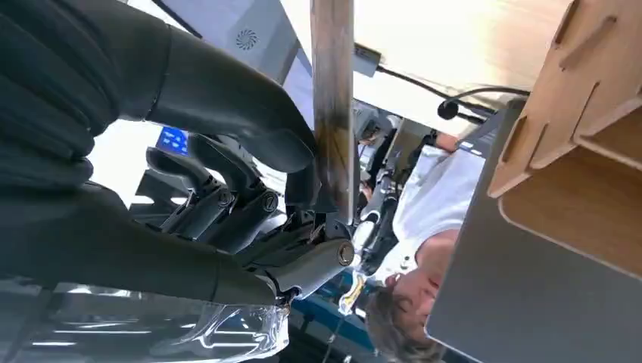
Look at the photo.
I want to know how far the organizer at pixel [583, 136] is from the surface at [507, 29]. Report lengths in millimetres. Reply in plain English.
As the crow flies, the organizer at pixel [583, 136] to the surface at [507, 29] is 177 mm.
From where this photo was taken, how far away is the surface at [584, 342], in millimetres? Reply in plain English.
Looking through the camera, the surface at [584, 342] is about 257 mm away.
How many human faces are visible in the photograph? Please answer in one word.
One
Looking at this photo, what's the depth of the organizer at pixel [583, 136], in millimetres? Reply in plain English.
The depth of the organizer at pixel [583, 136] is 109 mm.
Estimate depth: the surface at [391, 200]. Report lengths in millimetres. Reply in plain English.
The depth of the surface at [391, 200] is 2015 mm.
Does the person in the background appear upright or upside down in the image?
The person appears upside down in the image.
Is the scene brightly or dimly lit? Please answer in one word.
Brightly
